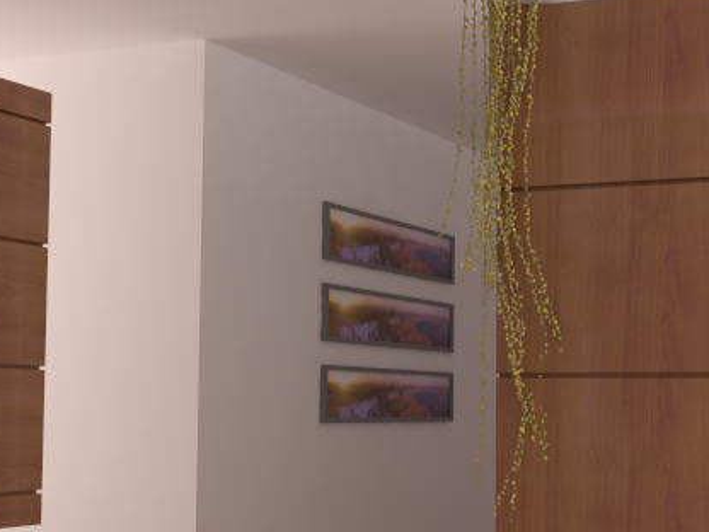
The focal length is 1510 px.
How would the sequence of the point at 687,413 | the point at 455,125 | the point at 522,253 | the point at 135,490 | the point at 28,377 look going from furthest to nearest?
the point at 455,125 → the point at 135,490 → the point at 28,377 → the point at 522,253 → the point at 687,413

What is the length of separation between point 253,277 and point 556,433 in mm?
2948

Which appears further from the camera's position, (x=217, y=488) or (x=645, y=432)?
(x=217, y=488)

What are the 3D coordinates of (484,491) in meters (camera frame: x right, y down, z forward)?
(0.70, 1.21, 8.06)

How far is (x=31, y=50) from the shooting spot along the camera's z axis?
19.6 ft

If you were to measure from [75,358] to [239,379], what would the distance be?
0.63 m

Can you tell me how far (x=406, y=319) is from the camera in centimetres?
722

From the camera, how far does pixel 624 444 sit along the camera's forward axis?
10.1ft

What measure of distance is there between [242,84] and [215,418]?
1.31m

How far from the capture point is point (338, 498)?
6555mm

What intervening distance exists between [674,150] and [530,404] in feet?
2.01

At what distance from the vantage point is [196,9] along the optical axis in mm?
5297

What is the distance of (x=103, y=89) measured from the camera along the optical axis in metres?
5.91

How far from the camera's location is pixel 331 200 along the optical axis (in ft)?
21.6

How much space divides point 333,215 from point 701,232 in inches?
142

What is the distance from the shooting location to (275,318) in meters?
6.12

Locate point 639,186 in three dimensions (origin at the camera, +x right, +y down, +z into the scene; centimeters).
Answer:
(59, -17, 313)

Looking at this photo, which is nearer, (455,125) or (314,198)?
(314,198)

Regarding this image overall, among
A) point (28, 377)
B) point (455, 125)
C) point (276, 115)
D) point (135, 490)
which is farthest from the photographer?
point (455, 125)

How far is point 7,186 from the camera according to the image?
4122 millimetres

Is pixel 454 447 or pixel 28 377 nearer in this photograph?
pixel 28 377

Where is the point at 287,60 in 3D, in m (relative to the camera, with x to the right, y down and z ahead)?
(-0.26, -0.81, 6.04)

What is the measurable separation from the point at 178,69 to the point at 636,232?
2998 millimetres
